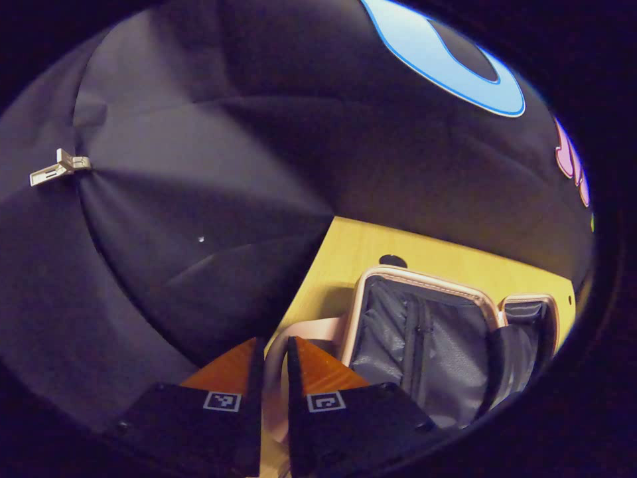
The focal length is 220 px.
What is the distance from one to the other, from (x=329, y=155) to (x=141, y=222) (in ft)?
1.07

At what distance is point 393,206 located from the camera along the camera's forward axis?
1.277 ft

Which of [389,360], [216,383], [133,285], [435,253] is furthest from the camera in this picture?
[435,253]

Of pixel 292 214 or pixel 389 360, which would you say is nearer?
pixel 389 360

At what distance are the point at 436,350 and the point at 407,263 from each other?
21.6cm

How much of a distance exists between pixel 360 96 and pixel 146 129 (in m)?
0.31

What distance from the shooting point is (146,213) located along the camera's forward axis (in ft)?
0.80

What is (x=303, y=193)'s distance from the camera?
39.3cm

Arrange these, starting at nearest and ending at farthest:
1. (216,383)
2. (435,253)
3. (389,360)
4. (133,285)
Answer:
1. (216,383)
2. (389,360)
3. (133,285)
4. (435,253)

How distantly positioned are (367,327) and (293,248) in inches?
11.22

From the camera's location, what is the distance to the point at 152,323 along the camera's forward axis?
274 mm

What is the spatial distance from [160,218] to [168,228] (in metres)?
0.02

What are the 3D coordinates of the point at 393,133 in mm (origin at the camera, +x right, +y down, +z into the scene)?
(118, -174, 265)

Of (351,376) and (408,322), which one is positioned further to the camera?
(408,322)

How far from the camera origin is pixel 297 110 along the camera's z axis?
26.0 centimetres

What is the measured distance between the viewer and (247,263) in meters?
0.41

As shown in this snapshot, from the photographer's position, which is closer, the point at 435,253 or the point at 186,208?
the point at 186,208

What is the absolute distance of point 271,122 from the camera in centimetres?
27.9

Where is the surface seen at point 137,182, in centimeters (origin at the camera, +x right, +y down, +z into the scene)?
(-25.5, -9.9, 21.4)

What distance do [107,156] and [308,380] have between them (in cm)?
36.9

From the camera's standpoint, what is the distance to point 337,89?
224mm

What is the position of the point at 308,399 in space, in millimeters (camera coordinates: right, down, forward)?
(1, 74, 63)

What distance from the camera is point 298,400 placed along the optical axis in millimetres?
64
